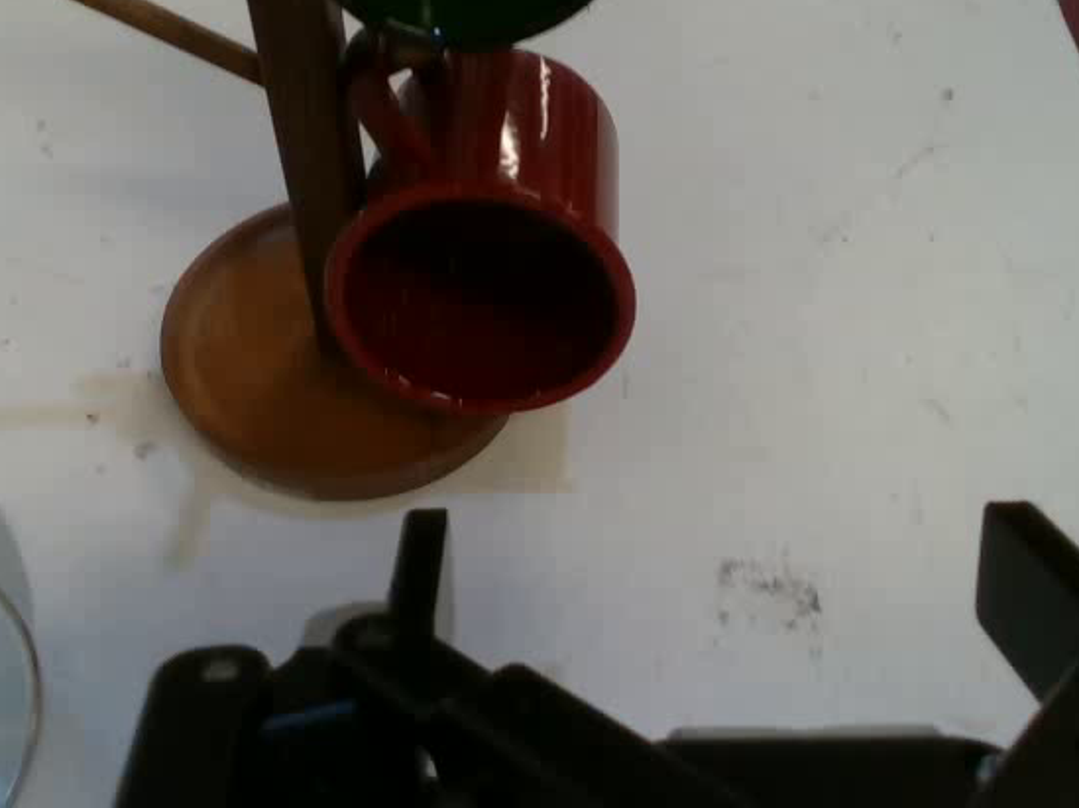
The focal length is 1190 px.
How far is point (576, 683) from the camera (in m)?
0.389
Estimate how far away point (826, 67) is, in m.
0.588
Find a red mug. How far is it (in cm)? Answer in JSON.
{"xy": [482, 297], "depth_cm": 44.6}
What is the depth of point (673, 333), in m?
0.483
